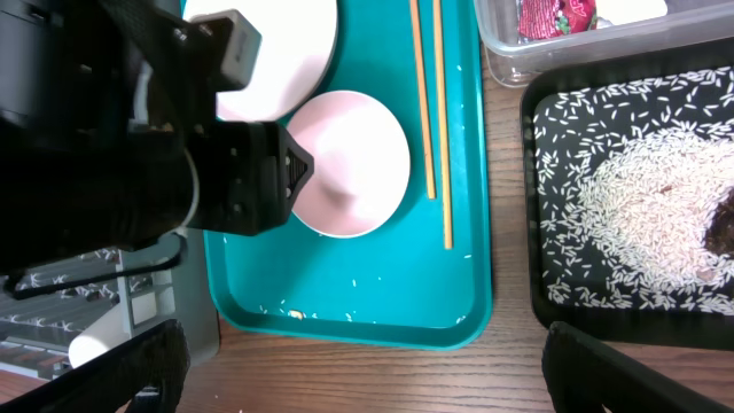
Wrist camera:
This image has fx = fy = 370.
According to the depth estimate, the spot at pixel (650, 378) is 6.4 cm from the camera.
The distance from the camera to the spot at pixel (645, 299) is 27.1 cm.
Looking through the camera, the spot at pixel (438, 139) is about 31.6 cm away.
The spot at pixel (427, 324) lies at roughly 33.7 cm from the camera.
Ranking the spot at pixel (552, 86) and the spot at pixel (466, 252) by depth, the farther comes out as the spot at pixel (466, 252).
